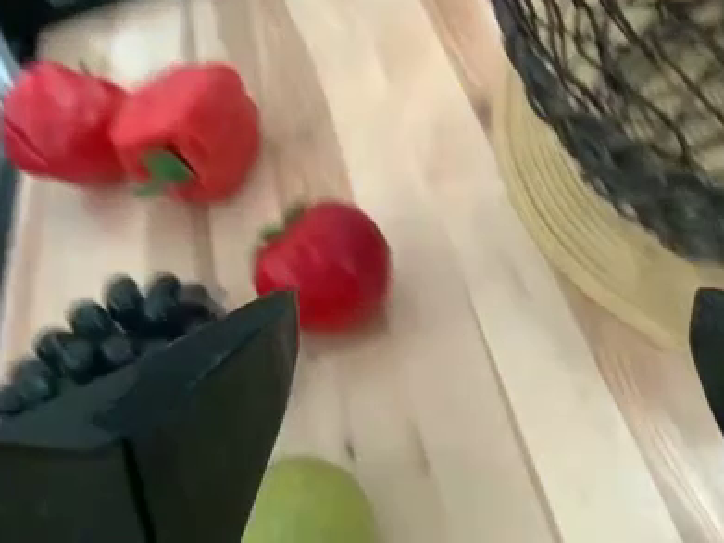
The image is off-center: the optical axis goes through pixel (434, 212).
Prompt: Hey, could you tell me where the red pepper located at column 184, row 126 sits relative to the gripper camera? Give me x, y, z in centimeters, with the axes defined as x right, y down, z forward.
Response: (-14.5, -4.9, 33.8)

